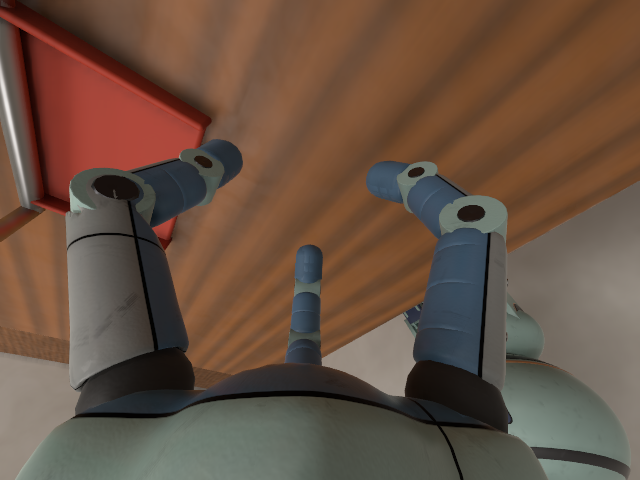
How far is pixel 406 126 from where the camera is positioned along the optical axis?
194mm

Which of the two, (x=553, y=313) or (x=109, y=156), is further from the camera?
(x=553, y=313)

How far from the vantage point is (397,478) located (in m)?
0.024

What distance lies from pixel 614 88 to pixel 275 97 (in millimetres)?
251

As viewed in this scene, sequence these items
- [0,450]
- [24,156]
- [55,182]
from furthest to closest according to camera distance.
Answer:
[0,450] > [55,182] > [24,156]

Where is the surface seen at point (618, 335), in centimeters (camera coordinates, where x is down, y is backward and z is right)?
(30.4, -75.3, 95.2)

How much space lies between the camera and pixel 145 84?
0.546 feet

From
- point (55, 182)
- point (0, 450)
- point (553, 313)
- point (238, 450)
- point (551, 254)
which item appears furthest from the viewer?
point (0, 450)

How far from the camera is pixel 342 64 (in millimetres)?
166

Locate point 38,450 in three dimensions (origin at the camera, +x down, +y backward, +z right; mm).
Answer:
(29, -33, -39)

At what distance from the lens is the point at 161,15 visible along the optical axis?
15.0 cm

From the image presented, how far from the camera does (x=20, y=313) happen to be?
1.344 ft

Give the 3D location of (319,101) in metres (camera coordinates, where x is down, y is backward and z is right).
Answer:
(-0.107, -0.182, 0.000)

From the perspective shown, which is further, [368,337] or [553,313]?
[368,337]

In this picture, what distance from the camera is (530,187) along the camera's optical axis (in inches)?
9.07

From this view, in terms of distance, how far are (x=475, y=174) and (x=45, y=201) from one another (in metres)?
0.412

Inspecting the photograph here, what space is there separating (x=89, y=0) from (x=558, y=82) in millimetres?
319

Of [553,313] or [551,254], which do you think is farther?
[551,254]

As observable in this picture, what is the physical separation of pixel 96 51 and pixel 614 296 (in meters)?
1.343

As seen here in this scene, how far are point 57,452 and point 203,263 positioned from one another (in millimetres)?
307

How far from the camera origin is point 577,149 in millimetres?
205

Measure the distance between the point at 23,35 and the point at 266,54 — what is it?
0.154 metres

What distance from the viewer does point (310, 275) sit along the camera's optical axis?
5.89 inches
